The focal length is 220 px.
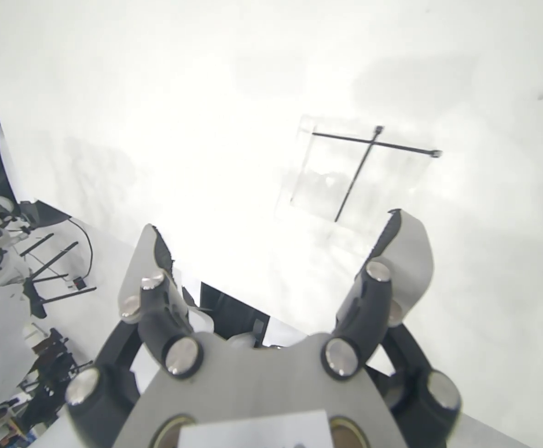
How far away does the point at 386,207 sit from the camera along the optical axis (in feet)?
0.623

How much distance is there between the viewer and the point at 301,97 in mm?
184

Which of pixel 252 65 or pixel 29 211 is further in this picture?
pixel 29 211

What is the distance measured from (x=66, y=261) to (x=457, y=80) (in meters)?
3.231

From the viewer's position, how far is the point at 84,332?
2849mm

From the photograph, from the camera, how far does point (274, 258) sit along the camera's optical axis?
10.19 inches

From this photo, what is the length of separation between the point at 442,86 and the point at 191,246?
32.3cm

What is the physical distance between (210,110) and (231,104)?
1.09 inches

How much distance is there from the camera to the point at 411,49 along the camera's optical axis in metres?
0.145

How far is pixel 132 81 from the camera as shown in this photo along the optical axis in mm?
249

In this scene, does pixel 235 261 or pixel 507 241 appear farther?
pixel 235 261

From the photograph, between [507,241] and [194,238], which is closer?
[507,241]

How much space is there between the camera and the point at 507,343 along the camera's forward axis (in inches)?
7.51

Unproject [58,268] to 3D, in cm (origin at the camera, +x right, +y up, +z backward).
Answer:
(-249.2, -51.6, -237.3)

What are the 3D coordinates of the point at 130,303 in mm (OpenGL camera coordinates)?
(-48, -27, -70)

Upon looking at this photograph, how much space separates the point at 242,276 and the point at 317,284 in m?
0.104

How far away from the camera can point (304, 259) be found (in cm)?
24.3

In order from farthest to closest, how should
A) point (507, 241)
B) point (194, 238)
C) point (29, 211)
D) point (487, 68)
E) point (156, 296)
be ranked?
point (29, 211), point (194, 238), point (507, 241), point (487, 68), point (156, 296)

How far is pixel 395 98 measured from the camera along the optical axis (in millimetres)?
159

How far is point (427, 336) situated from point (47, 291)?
385.4cm

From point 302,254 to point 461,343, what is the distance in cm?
17.2

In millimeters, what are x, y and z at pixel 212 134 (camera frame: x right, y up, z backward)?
(-67, 104, -233)

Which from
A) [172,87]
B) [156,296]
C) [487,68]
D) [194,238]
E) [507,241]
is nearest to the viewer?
[156,296]
